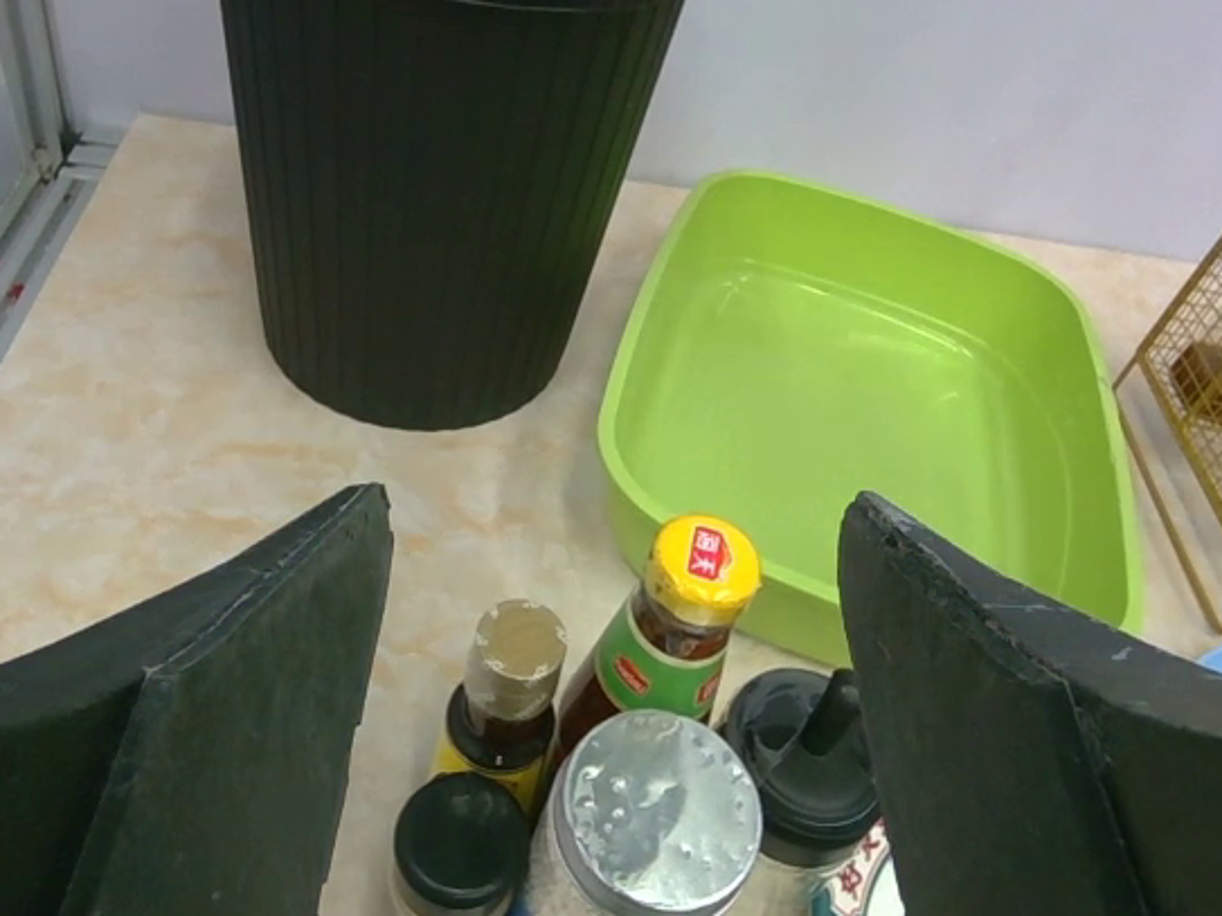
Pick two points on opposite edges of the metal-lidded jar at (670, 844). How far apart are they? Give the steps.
Physical size ≈ 5.7 cm
Edge pixels: (546, 807), (751, 869)
Size in pixels = sqrt((751 - 546)^2 + (869 - 807)^2) = 214 px
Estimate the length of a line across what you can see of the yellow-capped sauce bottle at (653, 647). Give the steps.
Physical size ≈ 3.8 cm
Edge pixels: (611, 622), (717, 685)
Size in pixels = sqrt((717 - 611)^2 + (685 - 622)^2) = 123 px
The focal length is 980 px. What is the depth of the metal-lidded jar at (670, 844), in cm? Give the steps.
Distance from the camera = focal length * physical size / size in pixels = 980 * 5.7 / 214 = 26.1 cm
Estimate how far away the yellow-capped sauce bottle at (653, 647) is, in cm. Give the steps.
Distance from the camera = focal length * physical size / size in pixels = 980 * 3.8 / 123 = 30.3 cm
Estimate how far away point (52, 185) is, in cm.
68.7
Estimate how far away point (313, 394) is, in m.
0.55
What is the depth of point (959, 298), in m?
0.69
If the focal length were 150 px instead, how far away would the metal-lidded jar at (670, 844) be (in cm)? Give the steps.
Distance from the camera = focal length * physical size / size in pixels = 150 * 5.7 / 214 = 4.0 cm
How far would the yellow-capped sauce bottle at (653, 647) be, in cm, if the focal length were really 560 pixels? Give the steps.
Distance from the camera = focal length * physical size / size in pixels = 560 * 3.8 / 123 = 17.3 cm
